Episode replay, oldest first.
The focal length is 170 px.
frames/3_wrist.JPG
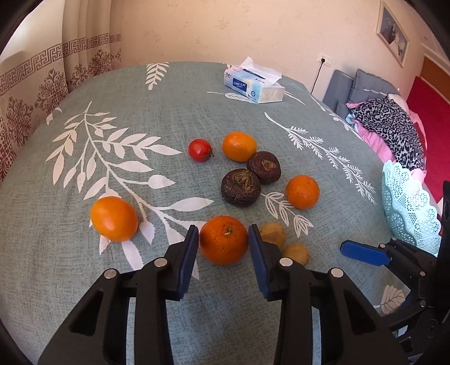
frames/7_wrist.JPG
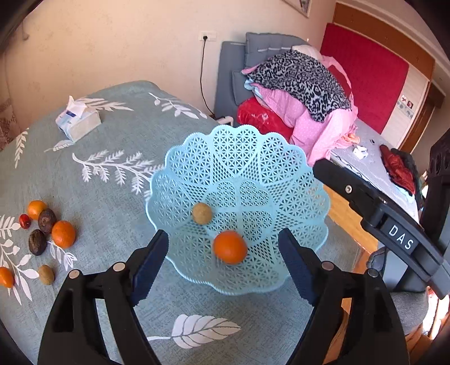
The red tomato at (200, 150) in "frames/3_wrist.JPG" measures 0.03 m across.
